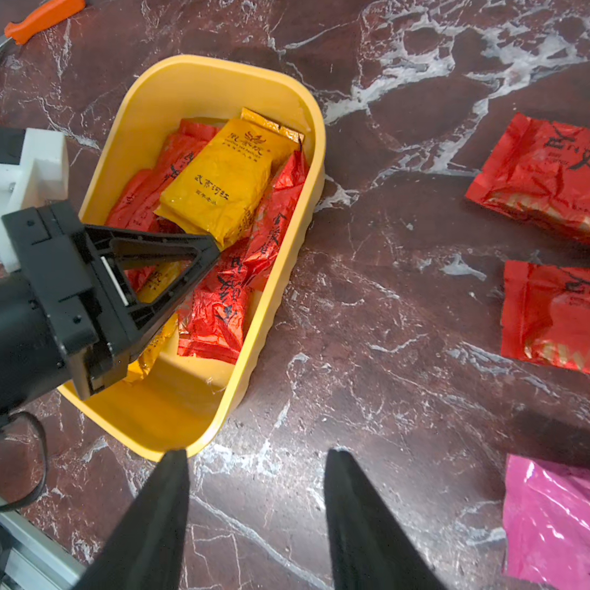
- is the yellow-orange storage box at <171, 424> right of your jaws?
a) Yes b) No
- b)
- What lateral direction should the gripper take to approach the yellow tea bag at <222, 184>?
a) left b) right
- a)
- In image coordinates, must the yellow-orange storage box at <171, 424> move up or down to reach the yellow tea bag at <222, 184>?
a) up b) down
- a)
